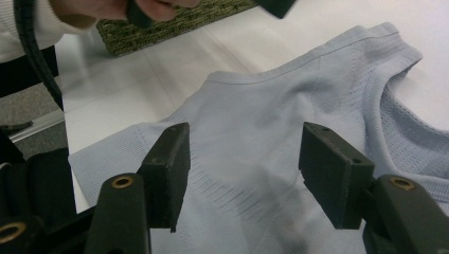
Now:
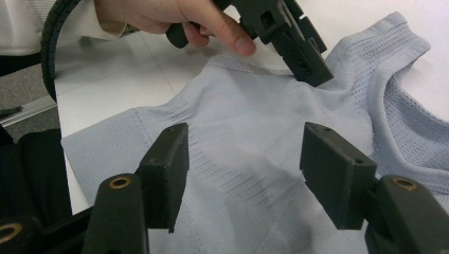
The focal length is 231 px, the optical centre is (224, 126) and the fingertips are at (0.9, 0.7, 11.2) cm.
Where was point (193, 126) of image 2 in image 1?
[192, 141]
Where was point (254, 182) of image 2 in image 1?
[246, 196]
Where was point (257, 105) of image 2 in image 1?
[254, 117]
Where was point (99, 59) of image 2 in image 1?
[103, 77]
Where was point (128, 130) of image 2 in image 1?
[131, 146]
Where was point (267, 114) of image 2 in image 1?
[262, 126]
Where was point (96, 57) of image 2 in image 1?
[101, 75]
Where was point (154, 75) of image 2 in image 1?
[155, 91]
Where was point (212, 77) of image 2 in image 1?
[210, 92]
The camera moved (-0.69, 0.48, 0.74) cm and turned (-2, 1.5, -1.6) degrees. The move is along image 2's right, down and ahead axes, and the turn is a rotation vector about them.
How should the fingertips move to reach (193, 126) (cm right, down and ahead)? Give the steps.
Match in image 1: (192, 141)
Lens distortion: small
Corrected for the turn = (192, 141) rotated by (2, -1.5, 1.6) degrees = (186, 132)
Parallax in x = 186 - 193 = -7 px, too small to triangulate
Estimated depth ~ 18.7 cm
Right of the camera = (x - centre x) * depth / focal length = (193 - 224) * 18.7 / 231 = -2.5 cm
Down from the camera = (y - centre y) * depth / focal length = (126 - 126) * 18.7 / 231 = 0.0 cm
From the fingertips = (right, down, depth) - fingertips = (-2.5, 0.0, 18.7) - (0.9, 0.7, 11.2) = (-3.4, -0.7, 7.5) cm
Is that point where the fingertips would close? no
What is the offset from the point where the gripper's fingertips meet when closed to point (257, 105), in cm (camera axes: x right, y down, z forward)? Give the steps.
Match in image 1: (254, 117)
Lens distortion: small
Corrected for the turn = (254, 117) rotated by (2, -1.5, 1.6) degrees = (248, 110)
Parallax in x = 248 - 257 = -9 px, too small to triangulate
Estimated depth ~ 19.1 cm
Right of the camera = (x - centre x) * depth / focal length = (257 - 224) * 19.1 / 231 = 2.7 cm
Down from the camera = (y - centre y) * depth / focal length = (105 - 126) * 19.1 / 231 = -1.7 cm
From the fingertips = (right, down, depth) - fingertips = (2.7, -1.7, 19.1) - (0.9, 0.7, 11.2) = (1.8, -2.4, 7.9) cm
Is that point where the fingertips would close? no
